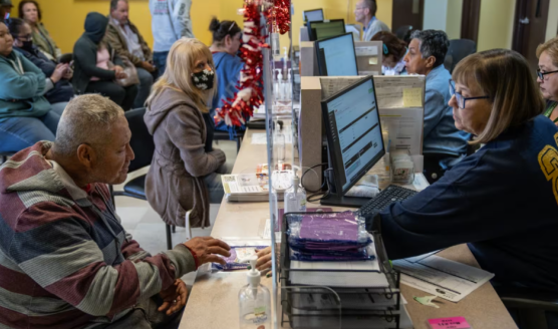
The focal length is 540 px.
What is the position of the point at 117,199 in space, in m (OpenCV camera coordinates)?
(-1.23, 0.26, 4.10)

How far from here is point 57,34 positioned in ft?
25.2

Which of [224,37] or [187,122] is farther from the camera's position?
[224,37]

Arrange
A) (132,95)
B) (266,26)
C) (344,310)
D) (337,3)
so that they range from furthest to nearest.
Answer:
(337,3), (132,95), (266,26), (344,310)

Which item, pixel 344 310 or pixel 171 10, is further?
pixel 171 10

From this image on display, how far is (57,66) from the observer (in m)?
4.61

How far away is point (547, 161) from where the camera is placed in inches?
56.2

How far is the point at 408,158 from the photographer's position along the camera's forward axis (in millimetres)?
2256

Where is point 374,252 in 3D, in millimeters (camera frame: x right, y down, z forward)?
(234, 215, 1312)

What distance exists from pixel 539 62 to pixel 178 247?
1.72 m

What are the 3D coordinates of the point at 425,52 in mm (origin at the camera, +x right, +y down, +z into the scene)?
(877, -672, 3209)

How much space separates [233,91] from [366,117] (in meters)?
2.14

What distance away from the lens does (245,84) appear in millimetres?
3614

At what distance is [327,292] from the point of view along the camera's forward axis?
3.82 ft

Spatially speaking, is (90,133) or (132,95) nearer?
(90,133)

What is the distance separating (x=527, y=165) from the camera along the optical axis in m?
1.40

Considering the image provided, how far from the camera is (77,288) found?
1.30 metres

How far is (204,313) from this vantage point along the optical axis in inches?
53.1

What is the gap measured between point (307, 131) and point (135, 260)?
0.78 metres

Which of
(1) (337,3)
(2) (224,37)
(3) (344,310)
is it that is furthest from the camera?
(1) (337,3)

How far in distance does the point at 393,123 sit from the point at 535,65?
4.17 metres

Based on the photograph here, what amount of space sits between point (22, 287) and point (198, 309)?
43 centimetres

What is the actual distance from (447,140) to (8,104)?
2.87m
